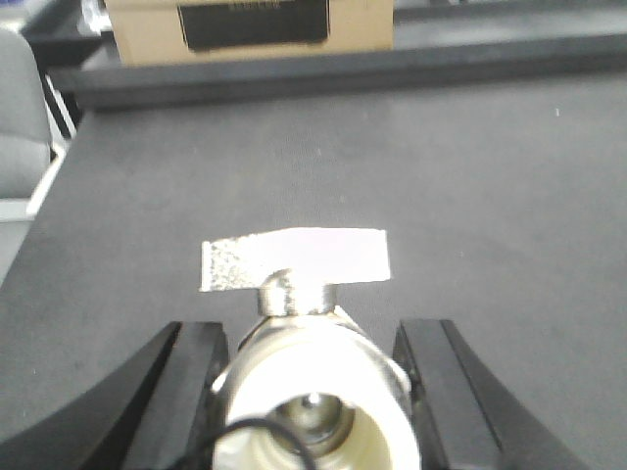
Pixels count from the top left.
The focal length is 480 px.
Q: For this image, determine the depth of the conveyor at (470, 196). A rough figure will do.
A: Around 67 cm.
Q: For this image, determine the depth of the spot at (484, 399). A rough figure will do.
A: Around 9 cm.
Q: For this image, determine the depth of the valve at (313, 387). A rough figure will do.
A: Around 9 cm.
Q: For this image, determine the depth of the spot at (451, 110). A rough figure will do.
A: Around 83 cm.
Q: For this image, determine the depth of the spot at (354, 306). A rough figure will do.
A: Around 54 cm.
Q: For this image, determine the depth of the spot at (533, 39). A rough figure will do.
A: Around 89 cm.
